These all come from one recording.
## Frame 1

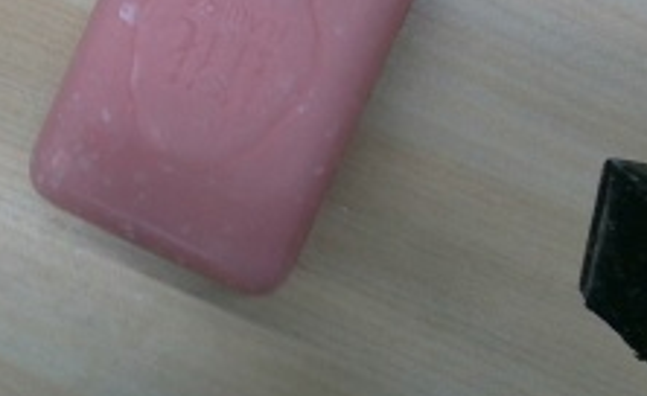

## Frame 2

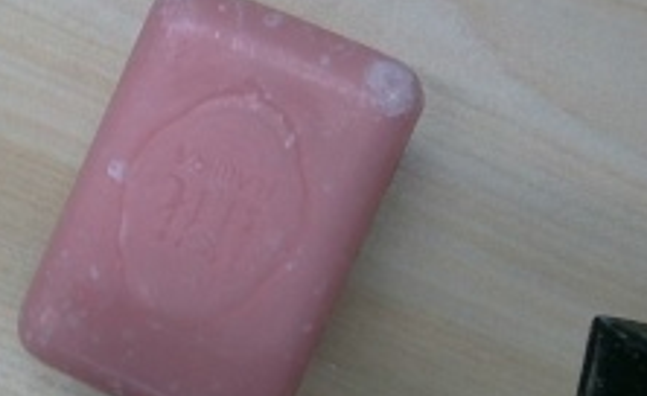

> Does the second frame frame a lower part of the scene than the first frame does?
no
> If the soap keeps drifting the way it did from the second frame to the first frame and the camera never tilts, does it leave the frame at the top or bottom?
top
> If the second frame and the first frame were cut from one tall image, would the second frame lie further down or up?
up
